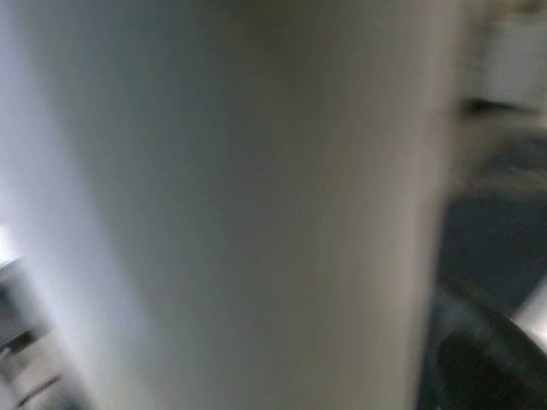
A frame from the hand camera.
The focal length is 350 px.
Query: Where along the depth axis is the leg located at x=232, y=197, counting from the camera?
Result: 5.2 centimeters
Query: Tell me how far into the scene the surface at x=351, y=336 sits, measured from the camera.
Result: 6.1 centimeters
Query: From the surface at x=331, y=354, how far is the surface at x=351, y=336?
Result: 0.5 centimeters
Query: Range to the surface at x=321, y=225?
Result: 5.5 centimeters
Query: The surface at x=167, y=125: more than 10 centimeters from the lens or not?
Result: no
